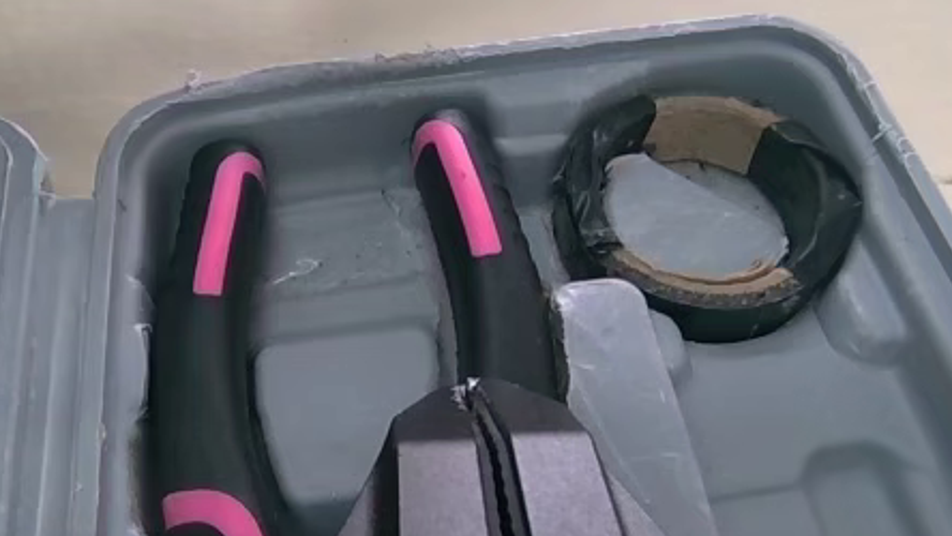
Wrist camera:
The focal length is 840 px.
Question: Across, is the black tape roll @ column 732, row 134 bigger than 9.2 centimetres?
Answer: No.

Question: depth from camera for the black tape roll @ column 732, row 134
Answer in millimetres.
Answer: 136

